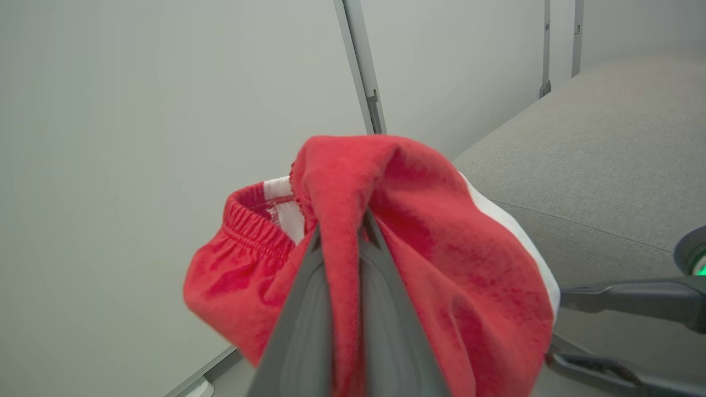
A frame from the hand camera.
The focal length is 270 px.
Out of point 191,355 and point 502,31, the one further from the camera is point 502,31.
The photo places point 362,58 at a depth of 717 millimetres.
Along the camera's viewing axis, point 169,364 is 595 millimetres out.
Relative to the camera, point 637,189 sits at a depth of 353 millimetres.
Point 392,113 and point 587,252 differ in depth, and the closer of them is point 587,252.
